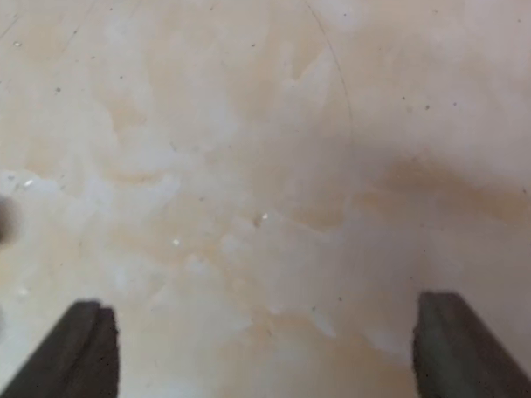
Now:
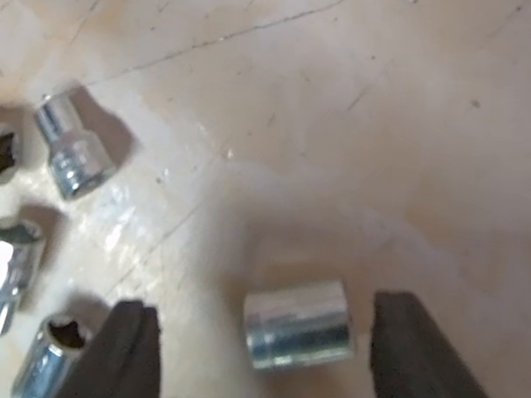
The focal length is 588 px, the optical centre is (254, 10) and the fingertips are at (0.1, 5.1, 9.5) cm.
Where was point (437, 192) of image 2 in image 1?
[42, 146]
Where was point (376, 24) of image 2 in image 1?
[0, 63]
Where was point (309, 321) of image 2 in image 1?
out of view
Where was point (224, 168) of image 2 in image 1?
out of view
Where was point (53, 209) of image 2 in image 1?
out of view
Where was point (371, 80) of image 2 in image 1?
[0, 95]
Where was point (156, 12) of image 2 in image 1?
out of view
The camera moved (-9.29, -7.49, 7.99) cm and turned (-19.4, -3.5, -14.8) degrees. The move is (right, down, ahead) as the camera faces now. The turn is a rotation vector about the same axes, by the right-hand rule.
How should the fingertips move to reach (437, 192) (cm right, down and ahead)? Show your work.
Match in image 1: (42, 146)
Lens distortion: small
Corrected for the turn = (42, 146) rotated by (19.4, 3.5, 14.8) degrees = (81, -107)
Disparity in x = 81 − 437 = -356 px
Pixels from centre = 81 − 254 = -173 px
Depth = (focal length × move right − pixels from centre × move ahead) / disparity = (588 × (-9.29) − (-173) × 7.99) / (-356) = (-5462.52 − (-1382.27)) / (-356) = -4080.25 / (-356) = 11.5 cm
Right of the camera ≈ 3.6 cm
Down from the camera ≈ 3.3 cm
Offset = (right, down, depth) − fingertips = (3.6, 3.3, 11.5) − (0.1, 5.1, 9.5) = (3.5, -1.8, 2.0) cm
Is that point where the fingertips would close? no
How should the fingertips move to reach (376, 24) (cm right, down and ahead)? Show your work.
Match in image 1: (0, 63)
Lens distortion: small
Corrected for the turn = (0, 63) rotated by (19.4, 3.5, 14.8) degrees = (52, -201)
Disparity in x = 52 − 376 = -324 px
Pixels from centre = 52 − 254 = -202 px
Depth = (focal length × move right − pixels from centre × move ahead) / disparity = (588 × (-9.29) − (-202) × 7.99) / (-324) = (-5462.52 − (-1613.98)) / (-324) = -3848.54 / (-324) = 11.9 cm
Right of the camera = (x − centre x) × depth / focal length = (376 − 254) × 11.9 / 588 = 2.5 cm
Down from the camera = (y − centre y) × depth / focal length = (24 − 10) × 11.9 / 588 = 0.3 cm
Offset = (right, down, depth) − fingertips = (2.5, 0.3, 11.9) − (0.1, 5.1, 9.5) = (2.4, -4.8, 2.4) cm
Is that point where the fingertips would close? no
